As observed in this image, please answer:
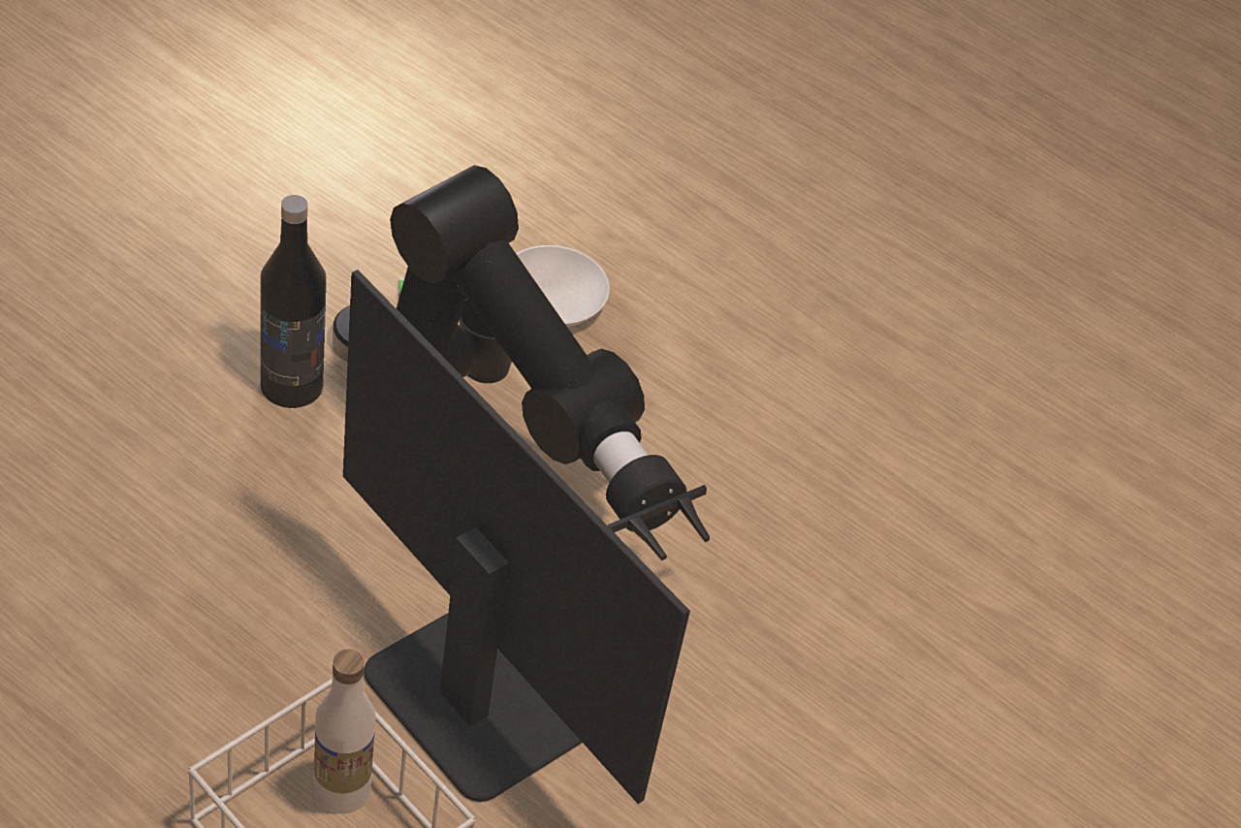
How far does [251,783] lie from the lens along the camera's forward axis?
225.1 cm

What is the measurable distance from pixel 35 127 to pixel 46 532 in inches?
27.50

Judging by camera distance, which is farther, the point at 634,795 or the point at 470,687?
the point at 470,687

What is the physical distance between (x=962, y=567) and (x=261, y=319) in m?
0.88

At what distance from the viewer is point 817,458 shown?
8.740 ft

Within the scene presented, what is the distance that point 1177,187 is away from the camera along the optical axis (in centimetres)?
310.1

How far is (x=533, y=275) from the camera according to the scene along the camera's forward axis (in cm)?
280.6

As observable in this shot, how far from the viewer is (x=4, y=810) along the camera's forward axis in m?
2.20

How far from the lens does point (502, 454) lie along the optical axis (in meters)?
2.06

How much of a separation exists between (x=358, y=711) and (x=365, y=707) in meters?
0.01

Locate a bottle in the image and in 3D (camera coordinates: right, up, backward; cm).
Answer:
(293, 314), at (-37.9, 11.5, -249.4)

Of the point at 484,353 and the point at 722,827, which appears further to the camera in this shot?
the point at 484,353

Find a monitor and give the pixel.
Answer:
(500, 579)

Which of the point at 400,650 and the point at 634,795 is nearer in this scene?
the point at 634,795

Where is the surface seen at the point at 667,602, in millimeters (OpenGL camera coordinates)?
(42, -169, -1926)

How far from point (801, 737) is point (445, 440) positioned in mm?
555

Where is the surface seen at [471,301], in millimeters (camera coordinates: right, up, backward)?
(-163, 124, -2364)

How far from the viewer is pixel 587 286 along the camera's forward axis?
280.0 centimetres

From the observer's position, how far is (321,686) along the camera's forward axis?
2.23 metres
